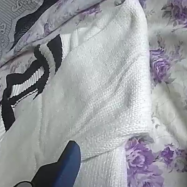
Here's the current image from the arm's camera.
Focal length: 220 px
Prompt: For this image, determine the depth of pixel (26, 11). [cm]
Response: I'd estimate 58.1 cm.

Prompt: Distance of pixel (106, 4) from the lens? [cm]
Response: Estimated at 25.8 cm.

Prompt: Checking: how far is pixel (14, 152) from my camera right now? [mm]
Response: I'd estimate 233 mm.

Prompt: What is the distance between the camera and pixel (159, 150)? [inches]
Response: The depth is 4.6 in.

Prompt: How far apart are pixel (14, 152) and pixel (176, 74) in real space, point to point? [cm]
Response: It comes to 19.2 cm.

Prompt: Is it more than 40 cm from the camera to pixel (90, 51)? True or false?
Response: false

